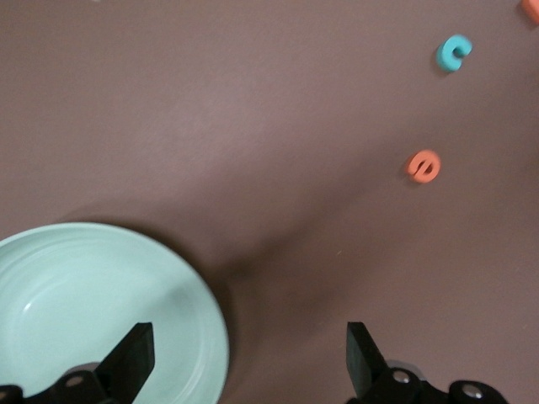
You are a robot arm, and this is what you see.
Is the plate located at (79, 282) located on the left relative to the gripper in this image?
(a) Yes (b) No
(a)
